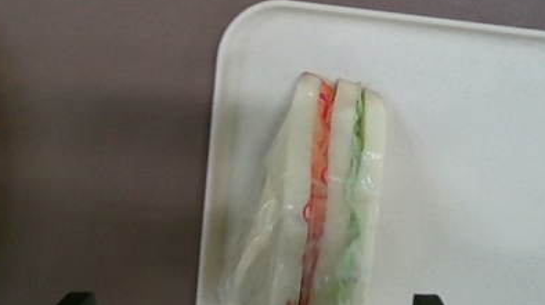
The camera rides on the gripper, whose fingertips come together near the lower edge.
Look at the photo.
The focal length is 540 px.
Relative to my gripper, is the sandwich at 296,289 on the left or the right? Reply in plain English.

Relative to my fingers, the sandwich at 296,289 is on my right.

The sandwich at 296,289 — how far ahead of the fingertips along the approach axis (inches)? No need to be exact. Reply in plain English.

Projected onto the approach axis, the distance from the fingertips to the sandwich at 296,289 comes to 3 in.

